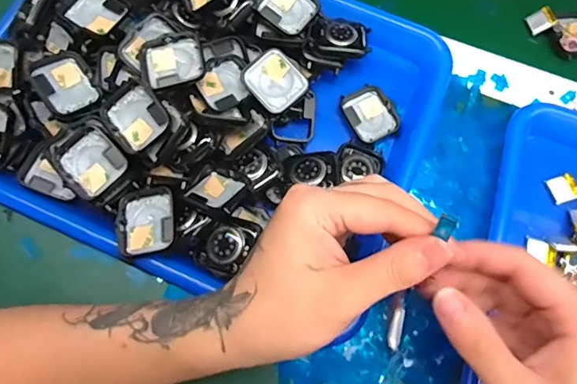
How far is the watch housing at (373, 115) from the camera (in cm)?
37.5
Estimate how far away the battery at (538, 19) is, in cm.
42.5
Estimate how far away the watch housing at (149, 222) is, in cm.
31.2
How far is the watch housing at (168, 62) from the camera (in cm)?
33.1
